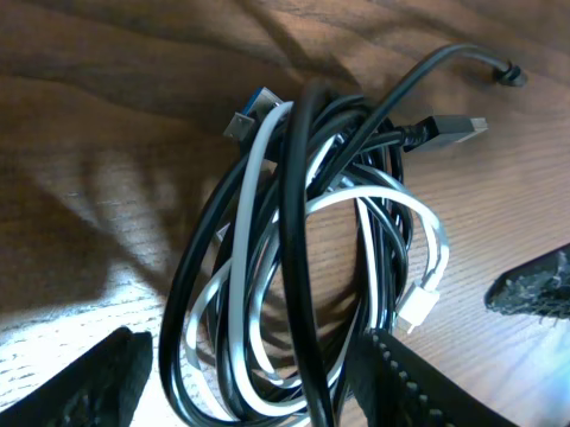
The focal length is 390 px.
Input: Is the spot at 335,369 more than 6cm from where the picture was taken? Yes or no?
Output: Yes.
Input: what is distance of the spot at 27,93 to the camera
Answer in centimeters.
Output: 8.1cm.
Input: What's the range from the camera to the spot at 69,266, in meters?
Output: 0.096m.
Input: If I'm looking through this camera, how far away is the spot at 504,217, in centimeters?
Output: 23.6cm.
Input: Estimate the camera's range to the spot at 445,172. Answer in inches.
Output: 7.4in.
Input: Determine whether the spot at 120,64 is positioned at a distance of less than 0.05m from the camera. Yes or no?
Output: No.
